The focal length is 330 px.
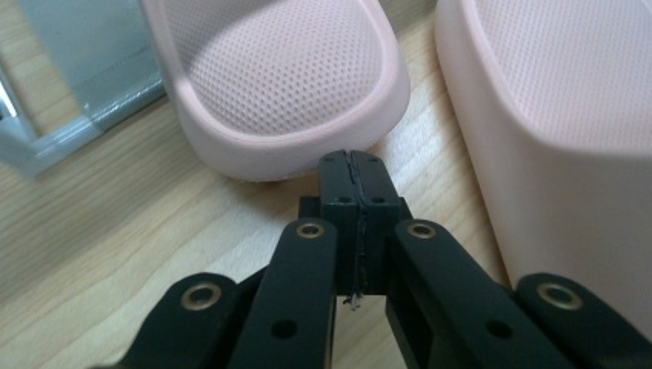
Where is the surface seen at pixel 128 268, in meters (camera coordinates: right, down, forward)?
(-0.078, 0.033, 0.130)

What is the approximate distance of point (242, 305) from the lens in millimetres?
61

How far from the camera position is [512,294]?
0.200 ft

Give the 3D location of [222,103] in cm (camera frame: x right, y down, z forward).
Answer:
(-3.5, -2.7, 11.1)

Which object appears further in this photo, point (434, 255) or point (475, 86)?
point (475, 86)

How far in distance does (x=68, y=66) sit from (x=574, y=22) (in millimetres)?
226

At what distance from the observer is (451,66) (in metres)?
0.145

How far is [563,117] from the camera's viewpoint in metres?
0.120

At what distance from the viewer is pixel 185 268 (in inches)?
5.11

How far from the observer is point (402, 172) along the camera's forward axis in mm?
142

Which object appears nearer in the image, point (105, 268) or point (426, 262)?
point (426, 262)

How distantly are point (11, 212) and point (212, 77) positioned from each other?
0.108 meters

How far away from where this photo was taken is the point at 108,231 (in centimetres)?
13.5

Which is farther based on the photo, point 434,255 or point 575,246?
point 575,246

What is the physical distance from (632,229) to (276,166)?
0.324ft

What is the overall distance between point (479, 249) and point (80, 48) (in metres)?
0.208

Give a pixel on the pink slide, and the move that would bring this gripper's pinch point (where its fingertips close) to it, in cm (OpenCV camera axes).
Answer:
(283, 79), offset (-1.8, -3.0, 0.1)

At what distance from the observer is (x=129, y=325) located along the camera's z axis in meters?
0.123
